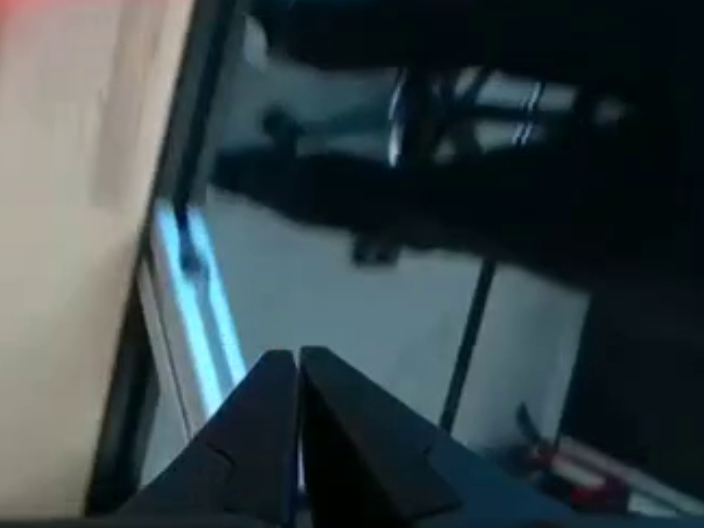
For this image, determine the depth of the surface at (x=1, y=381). The range from the camera to the surface at (x=1, y=381) is 200 millimetres.
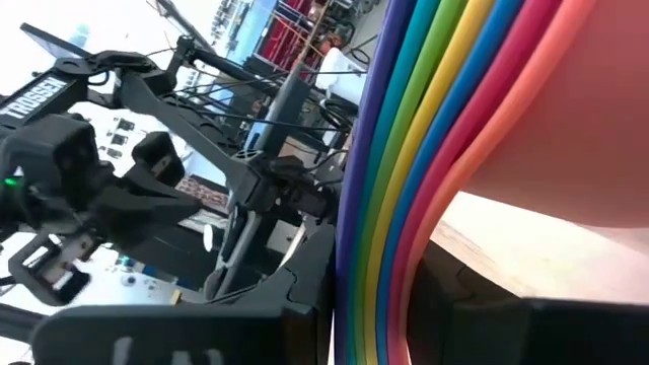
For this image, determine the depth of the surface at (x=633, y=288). The range from the camera to the surface at (x=633, y=288) is 153 millimetres.
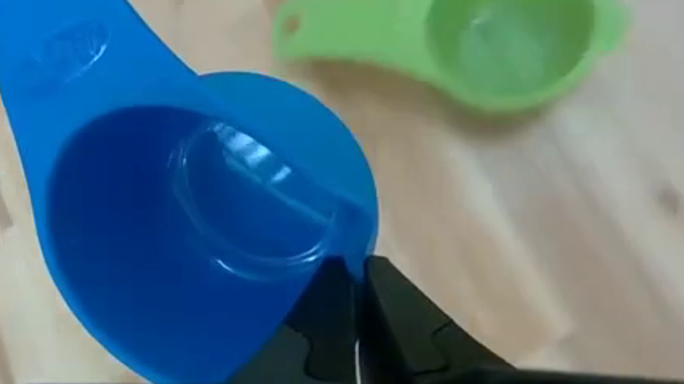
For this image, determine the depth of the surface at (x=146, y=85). The range from the camera to the surface at (x=146, y=85) is 102 millimetres.
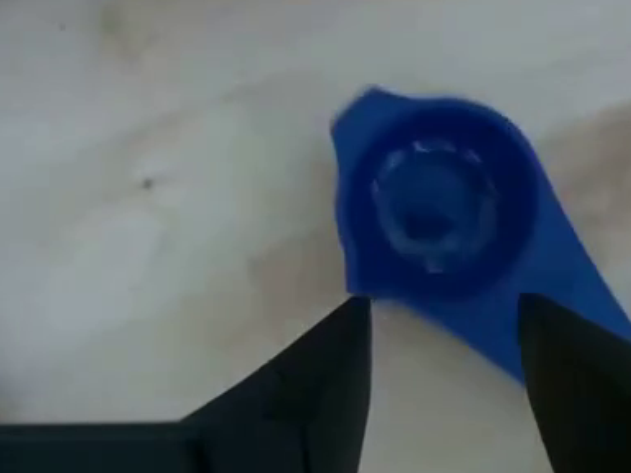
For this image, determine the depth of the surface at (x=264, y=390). The range from the camera to the surface at (x=264, y=390) is 68 millimetres.
